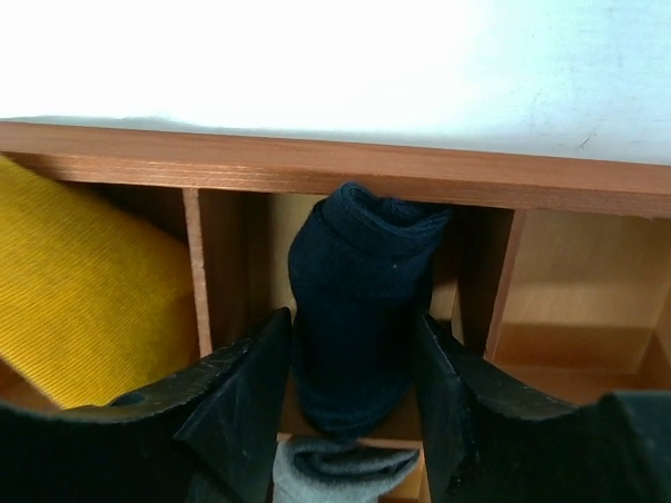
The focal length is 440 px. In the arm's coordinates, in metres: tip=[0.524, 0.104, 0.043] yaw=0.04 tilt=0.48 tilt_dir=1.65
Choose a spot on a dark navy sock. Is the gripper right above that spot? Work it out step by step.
Dark navy sock: pixel (362, 250)
Where the gripper would land: (349, 319)
Gap right in the picture ≈ 0.005 m
Gap up in the picture ≈ 0.035 m
Picture right, in the arm's axes = (cos(yaw), sin(yaw)) = (cos(0.04), sin(0.04)) = (0.999, 0.040)
Picture up, in the arm's axes = (-sin(yaw), cos(yaw)) = (-0.040, 0.999)
Move = gap right · picture right + gap up · picture up = 0.005 · (0.999, 0.040) + 0.035 · (-0.040, 0.999) = (0.004, 0.035) m
New position = tip + move = (0.524, 0.104) + (0.004, 0.035) = (0.528, 0.139) m
Distance to move = √(0.004² + 0.035²) = 0.035 m
Lined up (within 0.02 m)? 0.035 ≥ 0.02, so no
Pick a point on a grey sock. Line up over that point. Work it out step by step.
Grey sock: pixel (329, 484)
Where the gripper would land: (349, 319)
Gap right in the picture ≈ -0.005 m
Gap up in the picture ≈ -0.043 m
Picture right, in the arm's axes = (cos(yaw), sin(yaw)) = (cos(0.04), sin(0.04)) = (0.999, 0.040)
Picture up, in the arm's axes = (-sin(yaw), cos(yaw)) = (-0.040, 0.999)
Move = gap right · picture right + gap up · picture up = -0.005 · (0.999, 0.040) + (-0.043) · (-0.040, 0.999) = (-0.003, -0.043) m
New position = tip + move = (0.524, 0.104) + (-0.003, -0.043) = (0.521, 0.061) m
Distance to move = √((-0.003)² + (-0.043)²) = 0.043 m
Lined up before the move (within 0.02 m)? 0.043 ≥ 0.02, so no
